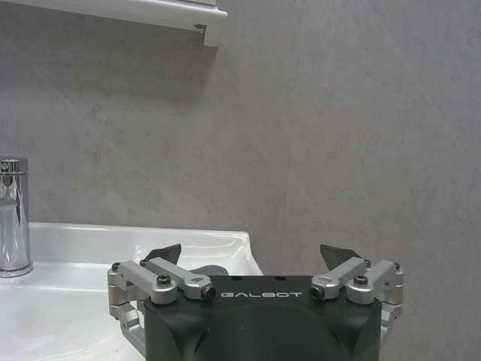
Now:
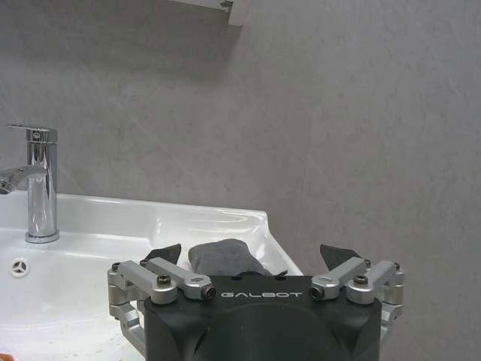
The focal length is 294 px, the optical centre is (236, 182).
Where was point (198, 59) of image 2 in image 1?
[174, 80]
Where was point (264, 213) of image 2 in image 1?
[247, 234]
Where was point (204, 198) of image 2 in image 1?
[185, 221]
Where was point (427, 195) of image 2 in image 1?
[409, 209]
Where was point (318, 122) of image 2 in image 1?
[297, 140]
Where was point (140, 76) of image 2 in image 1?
[115, 99]
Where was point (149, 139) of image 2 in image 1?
[127, 163]
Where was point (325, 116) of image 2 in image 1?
[304, 134]
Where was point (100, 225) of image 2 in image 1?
[76, 253]
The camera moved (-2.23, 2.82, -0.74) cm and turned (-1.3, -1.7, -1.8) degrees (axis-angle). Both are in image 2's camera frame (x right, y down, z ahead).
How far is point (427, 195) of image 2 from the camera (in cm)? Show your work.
In image 1: (409, 209)
Lens distortion: small
With the camera's turn undone = (409, 209) rotated by (1.3, 1.7, 1.8) degrees = (420, 208)
Disparity in y = 208 − 195 = 13 px
Pixels from centre = 208 − 182 = 26 px
Depth = (focal length × move down − pixels from centre × move ahead) / disparity = (294 × 2.82 − 26 × (-0.74)) / 13 = (829.08 − (-19.24)) / 13 = 848.32 / 13 = 65.3 cm
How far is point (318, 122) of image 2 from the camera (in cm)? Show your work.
In image 1: (297, 140)
Lens distortion: small
With the camera's turn undone = (297, 140) rotated by (1.3, 1.7, 1.8) degrees = (308, 135)
Disparity in y = 135 − 122 = 13 px
Pixels from centre = 135 − 182 = -47 px
Depth = (focal length × move down − pixels from centre × move ahead) / disparity = (294 × 2.82 − (-47) × (-0.74)) / 13 = (829.08 − 34.78) / 13 = 794.3 / 13 = 61.1 cm
